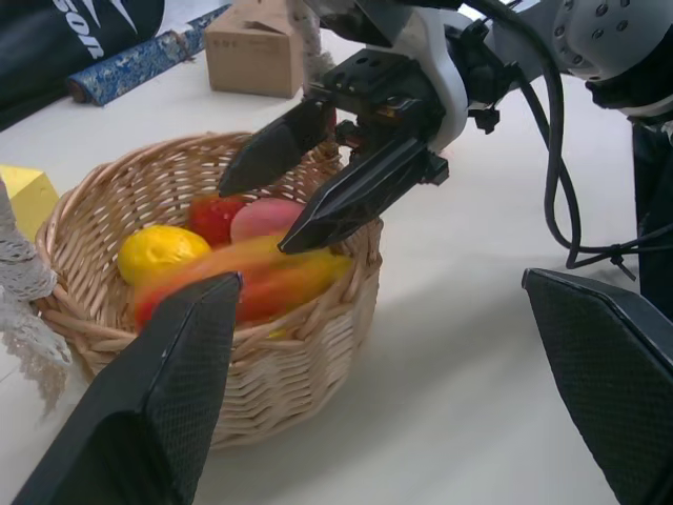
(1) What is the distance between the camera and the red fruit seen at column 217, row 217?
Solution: 32 centimetres.
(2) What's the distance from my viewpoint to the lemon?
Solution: 28 centimetres.
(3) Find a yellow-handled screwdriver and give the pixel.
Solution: I'd need a view that shows the yellow-handled screwdriver, and this one doesn't.
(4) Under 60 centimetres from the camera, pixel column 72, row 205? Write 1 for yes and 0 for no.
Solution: 1
